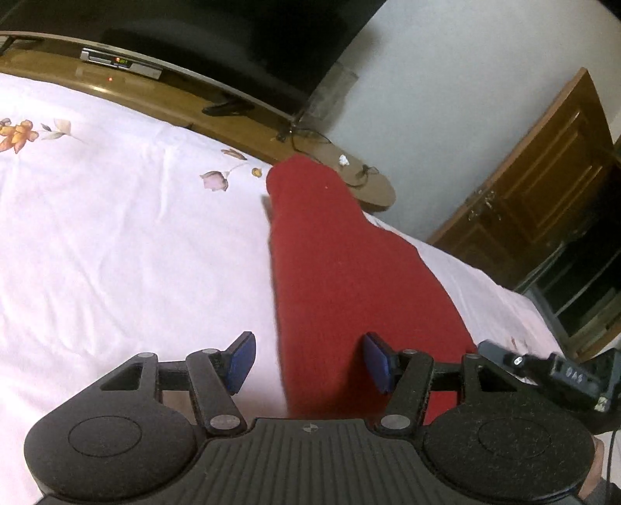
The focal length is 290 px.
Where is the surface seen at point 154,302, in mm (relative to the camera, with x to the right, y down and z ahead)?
(-98, 24, 164)

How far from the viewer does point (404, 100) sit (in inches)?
37.63

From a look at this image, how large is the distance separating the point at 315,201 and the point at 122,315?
6.89 inches

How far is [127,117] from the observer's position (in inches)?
10.71

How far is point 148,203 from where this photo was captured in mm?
213

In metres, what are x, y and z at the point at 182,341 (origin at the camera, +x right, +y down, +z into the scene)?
(-0.077, 0.046, 0.159)

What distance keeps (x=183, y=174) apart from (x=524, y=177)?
150.5 centimetres

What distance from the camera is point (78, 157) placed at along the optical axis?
190 millimetres

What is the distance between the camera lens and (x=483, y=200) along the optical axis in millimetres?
1187

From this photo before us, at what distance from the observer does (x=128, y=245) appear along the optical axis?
17.7cm

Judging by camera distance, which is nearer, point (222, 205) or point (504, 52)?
point (222, 205)

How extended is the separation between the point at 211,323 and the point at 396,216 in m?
1.335

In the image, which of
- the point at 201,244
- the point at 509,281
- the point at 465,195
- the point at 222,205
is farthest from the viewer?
the point at 509,281

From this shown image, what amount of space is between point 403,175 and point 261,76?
2.665 ft

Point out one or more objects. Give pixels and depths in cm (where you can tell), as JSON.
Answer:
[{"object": "wooden bench", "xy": [259, 134], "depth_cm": 68.7}, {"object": "dark red garment", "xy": [342, 264]}, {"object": "white flowered bedsheet", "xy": [117, 233], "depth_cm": 17.6}, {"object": "wooden door", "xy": [543, 187], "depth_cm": 113.4}, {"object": "set-top box", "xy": [120, 62], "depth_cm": 50.1}]

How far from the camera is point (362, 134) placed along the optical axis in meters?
1.060

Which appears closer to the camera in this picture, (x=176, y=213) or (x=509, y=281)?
(x=176, y=213)

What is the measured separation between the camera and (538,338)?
0.712 m
